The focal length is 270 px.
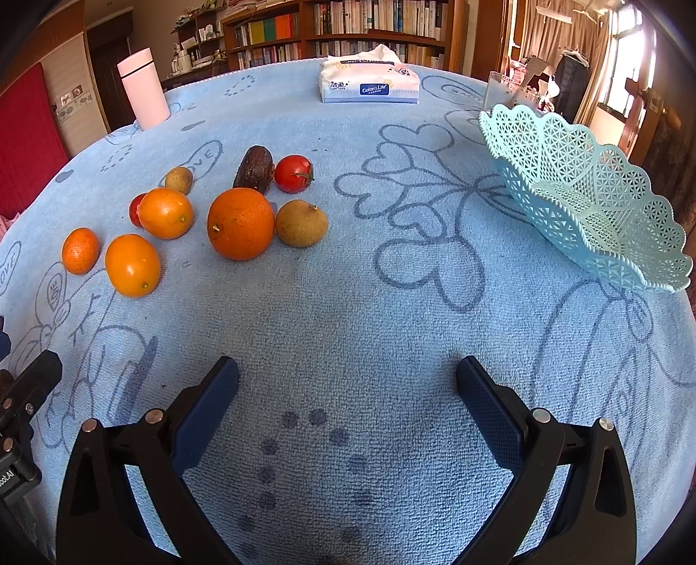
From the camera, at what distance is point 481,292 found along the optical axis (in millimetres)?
127

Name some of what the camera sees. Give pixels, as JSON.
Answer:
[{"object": "lattice basket", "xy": [583, 196]}]

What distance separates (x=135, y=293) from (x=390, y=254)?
146 mm

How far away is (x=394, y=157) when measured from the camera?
0.654ft

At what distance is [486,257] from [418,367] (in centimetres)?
7.9

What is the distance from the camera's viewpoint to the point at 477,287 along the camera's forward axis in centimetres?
12.9

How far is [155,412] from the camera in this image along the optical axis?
0.198 feet

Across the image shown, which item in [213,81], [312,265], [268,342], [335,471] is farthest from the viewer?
[213,81]

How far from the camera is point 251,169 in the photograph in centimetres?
15.0

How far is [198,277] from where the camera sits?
0.136 m

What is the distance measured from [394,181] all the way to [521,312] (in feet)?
0.400

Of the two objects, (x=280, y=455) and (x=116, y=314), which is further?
(x=116, y=314)

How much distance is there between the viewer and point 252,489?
0.075 metres

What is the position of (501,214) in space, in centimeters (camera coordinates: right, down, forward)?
(10.9, -4.9, 16.4)

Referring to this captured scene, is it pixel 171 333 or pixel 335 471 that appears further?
pixel 171 333

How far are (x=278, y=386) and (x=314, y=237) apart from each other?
0.249ft

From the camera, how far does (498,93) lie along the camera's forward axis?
0.743 feet

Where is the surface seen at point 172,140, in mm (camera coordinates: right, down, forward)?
(-220, -181, 249)
